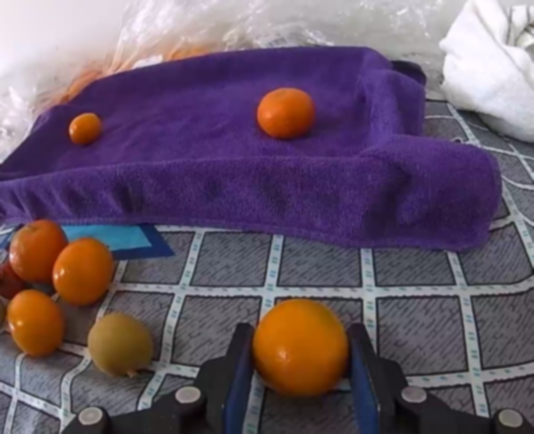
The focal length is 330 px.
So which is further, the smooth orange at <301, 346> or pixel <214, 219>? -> pixel <214, 219>
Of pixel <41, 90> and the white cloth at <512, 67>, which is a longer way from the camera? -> pixel <41, 90>
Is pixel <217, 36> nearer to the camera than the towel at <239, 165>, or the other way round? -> the towel at <239, 165>
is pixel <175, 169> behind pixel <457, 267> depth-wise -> yes
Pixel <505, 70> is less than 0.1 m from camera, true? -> no
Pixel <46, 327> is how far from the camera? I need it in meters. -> 0.125 m
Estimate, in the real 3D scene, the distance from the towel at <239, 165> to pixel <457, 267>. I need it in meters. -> 0.111 m
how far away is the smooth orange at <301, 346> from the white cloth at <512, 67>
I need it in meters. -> 0.239 m
